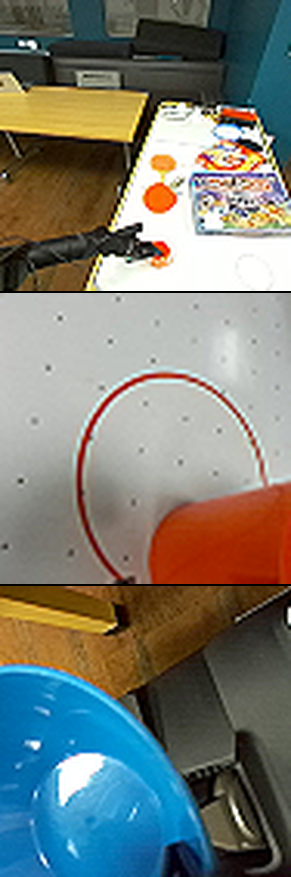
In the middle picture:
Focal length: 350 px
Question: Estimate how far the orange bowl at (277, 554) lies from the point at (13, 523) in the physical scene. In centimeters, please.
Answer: 9.4 centimeters

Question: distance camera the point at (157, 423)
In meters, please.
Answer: 0.176 meters

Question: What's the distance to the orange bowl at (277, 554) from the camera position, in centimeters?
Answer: 9.4 centimeters

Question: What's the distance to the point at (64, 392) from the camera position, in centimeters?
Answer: 15.5 centimeters

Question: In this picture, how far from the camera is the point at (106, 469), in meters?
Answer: 0.158 meters

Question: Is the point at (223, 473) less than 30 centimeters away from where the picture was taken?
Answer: Yep

